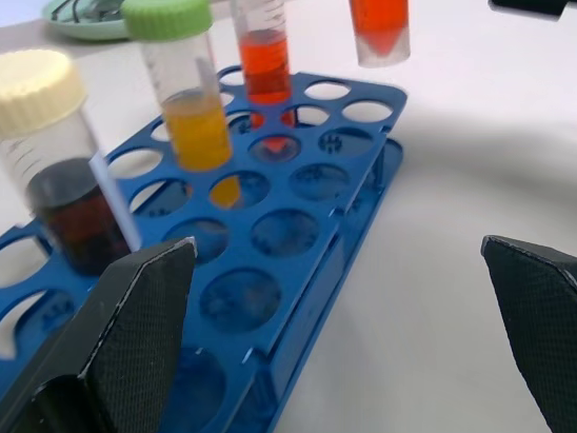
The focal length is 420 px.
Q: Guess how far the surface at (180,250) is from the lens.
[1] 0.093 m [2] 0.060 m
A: 1
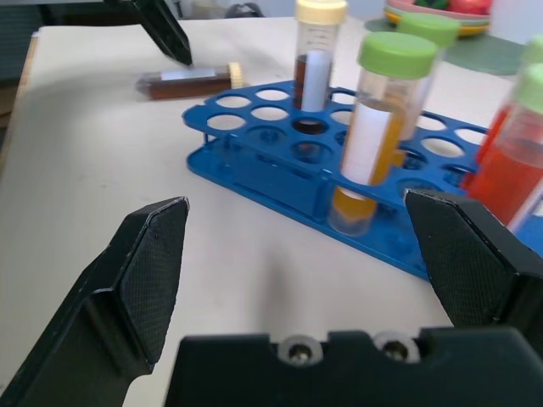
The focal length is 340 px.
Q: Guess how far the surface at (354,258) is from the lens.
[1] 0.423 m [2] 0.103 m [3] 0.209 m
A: 3
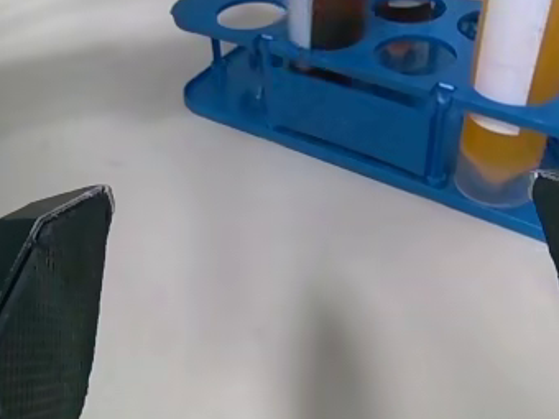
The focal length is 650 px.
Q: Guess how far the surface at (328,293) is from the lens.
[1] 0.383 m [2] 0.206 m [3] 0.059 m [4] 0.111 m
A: 2
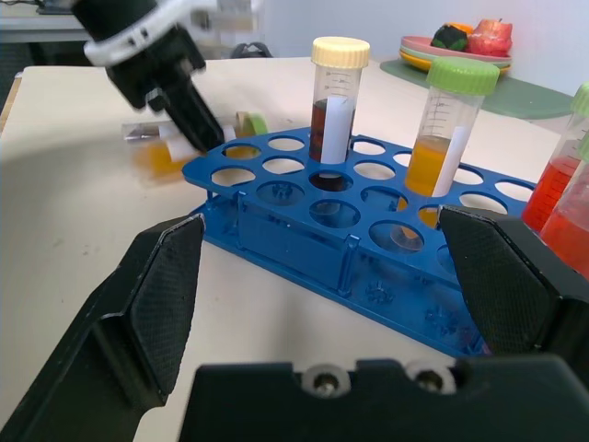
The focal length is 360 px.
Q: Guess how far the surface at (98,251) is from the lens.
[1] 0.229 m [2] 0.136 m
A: 1
